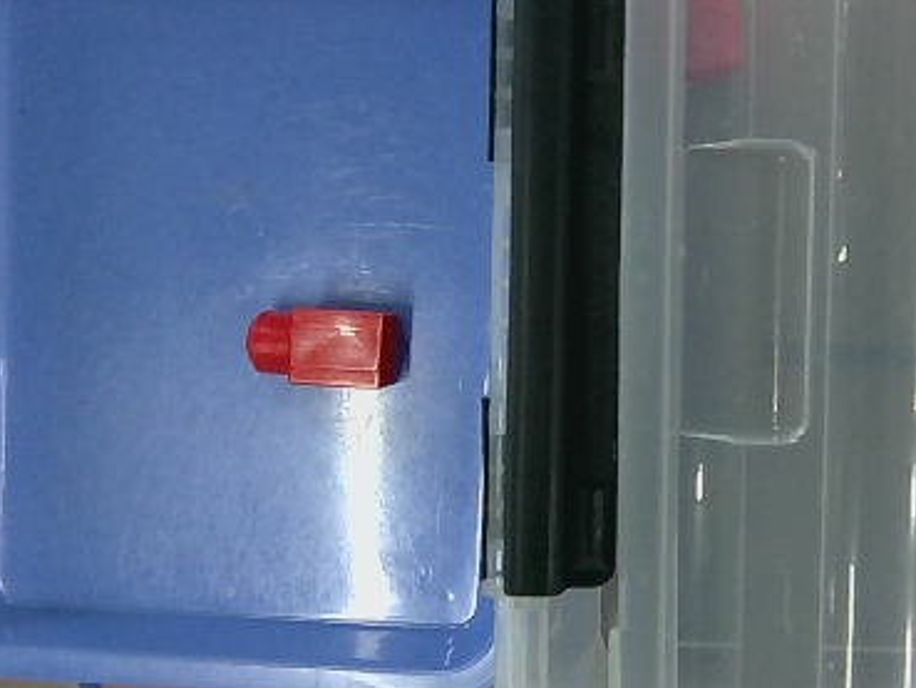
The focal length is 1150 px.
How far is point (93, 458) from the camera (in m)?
0.498
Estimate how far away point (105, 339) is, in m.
0.495
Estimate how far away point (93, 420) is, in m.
0.497
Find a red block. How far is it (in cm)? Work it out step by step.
Position in the image: (328, 346)
Endpoints: (246, 347), (403, 347)
Span in the image = 403 - 246 = 157 px
Physical span: about 6.3 cm
Distance from the camera = focal length * physical span / span in the image = 1150 * 6.3 / 157 = 46.1 cm
